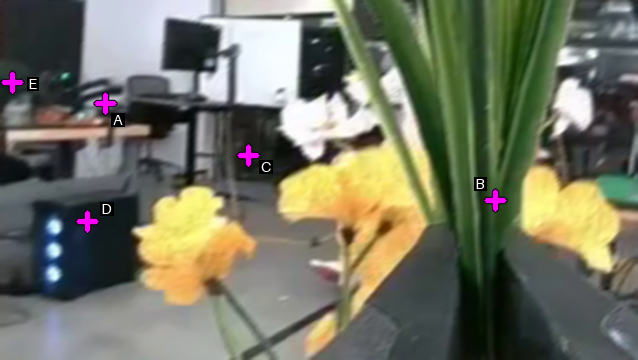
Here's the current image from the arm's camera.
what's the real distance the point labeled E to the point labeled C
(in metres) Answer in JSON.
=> {"value_m": 2.15}
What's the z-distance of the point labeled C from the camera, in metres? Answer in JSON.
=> {"value_m": 5.49}
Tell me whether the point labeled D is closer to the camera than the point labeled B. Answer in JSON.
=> {"value": false}
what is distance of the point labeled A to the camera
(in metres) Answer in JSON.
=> {"value_m": 4.33}
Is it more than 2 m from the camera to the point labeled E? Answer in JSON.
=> {"value": true}
